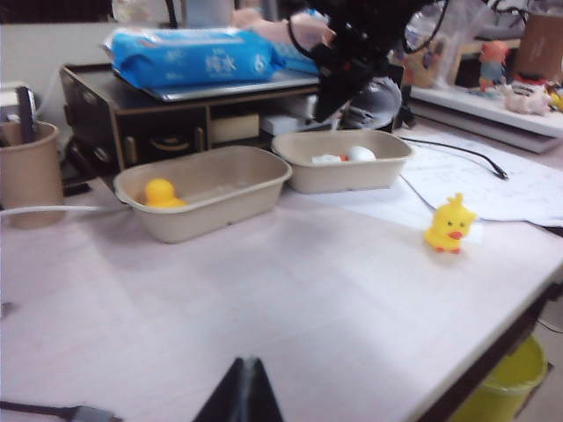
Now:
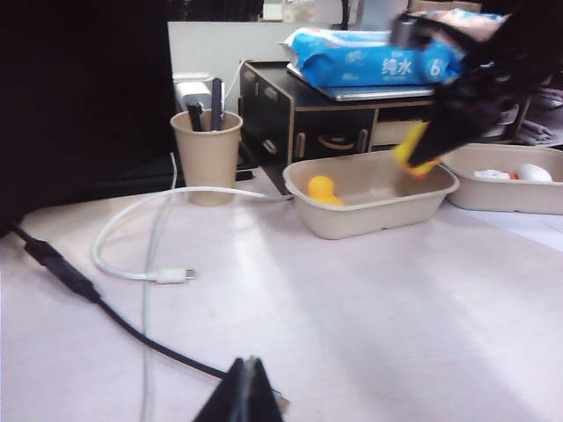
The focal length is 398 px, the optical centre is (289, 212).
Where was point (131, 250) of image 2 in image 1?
out of view
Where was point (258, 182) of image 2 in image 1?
[95, 194]
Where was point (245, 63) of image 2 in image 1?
[64, 68]
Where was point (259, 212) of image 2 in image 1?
[96, 226]
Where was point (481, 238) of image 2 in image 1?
[319, 218]
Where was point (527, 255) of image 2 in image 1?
[357, 227]
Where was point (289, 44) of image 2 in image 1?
[108, 45]
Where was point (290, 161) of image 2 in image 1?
[123, 168]
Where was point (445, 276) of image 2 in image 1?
[286, 259]
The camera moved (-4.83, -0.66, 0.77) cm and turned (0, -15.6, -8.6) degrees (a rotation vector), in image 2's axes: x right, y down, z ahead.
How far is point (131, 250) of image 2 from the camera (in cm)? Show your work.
Same point in image 1: out of view, so can't triangulate
Depth by eye ~ 38.1 cm
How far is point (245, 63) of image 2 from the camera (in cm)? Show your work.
Same point in image 1: (64, 68)
Lens distortion: small
Corrected for the turn = (64, 68) rotated by (0, 15.6, 8.6) degrees = (211, 61)
Shift in x = 211 - 245 = -34 px
Pixels from centre = 211 - 289 = -78 px
Depth = (focal length * move right - pixels from centre * move ahead) / shift = (398 * (-4.83) - (-78) * 0.77) / (-34) = (-1922.34 - (-60.06)) / (-34) = -1862.28 / (-34) = 54.8 cm
